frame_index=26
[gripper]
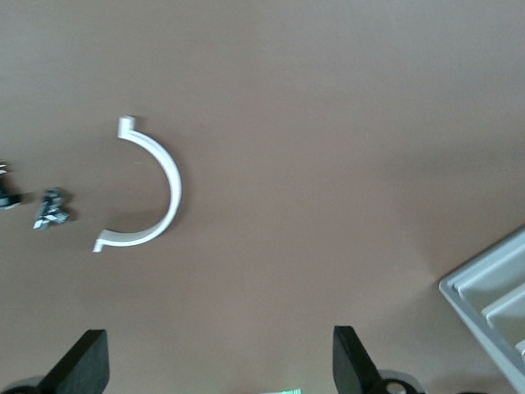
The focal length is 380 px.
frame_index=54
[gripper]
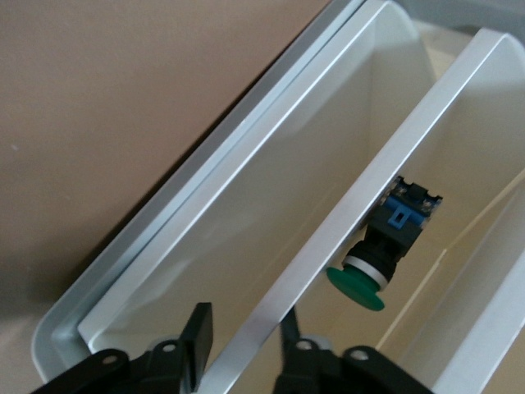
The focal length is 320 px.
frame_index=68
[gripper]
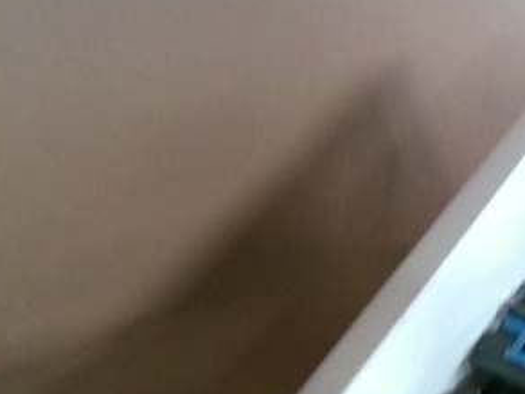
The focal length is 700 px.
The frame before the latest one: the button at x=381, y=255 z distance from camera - 17.3 cm
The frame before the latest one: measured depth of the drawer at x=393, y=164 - 15.6 cm
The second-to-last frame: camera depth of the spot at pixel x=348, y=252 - 18.0 cm
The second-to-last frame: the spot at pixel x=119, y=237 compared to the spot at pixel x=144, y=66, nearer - the spot at pixel x=144, y=66
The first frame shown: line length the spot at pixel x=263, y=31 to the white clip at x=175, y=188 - 22.9 cm
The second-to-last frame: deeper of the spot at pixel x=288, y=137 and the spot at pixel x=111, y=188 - the spot at pixel x=288, y=137
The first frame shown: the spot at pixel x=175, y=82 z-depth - 47.6 cm
